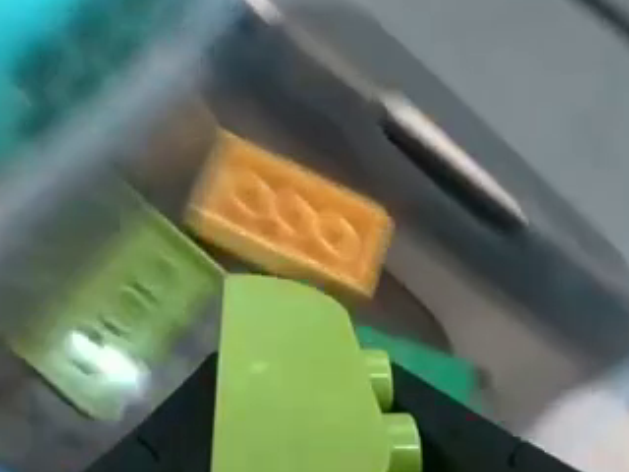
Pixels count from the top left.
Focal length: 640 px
- Report the depth value at the point at x=189, y=459. I need it in inches. Digits only.
= 2.6
- Range to the point at x=232, y=189? I need it in inches. Digits only.
= 8.5
- More than 4 in between the camera and the point at x=38, y=38? Return a boolean.
= True
- Say whether the point at x=362, y=305 is located less than 5.7 in from the camera that shot this. Return a boolean.
= False
- What distance is the point at x=455, y=384 from the camera at? I need it in inches. Digits only.
= 8.4
- What's the camera's distance to the point at x=315, y=150? I need it in inches. Digits only.
= 9.2
- How far is the point at x=262, y=130 from me, looking through this camera? I need it in inches. Digits only.
= 9.1
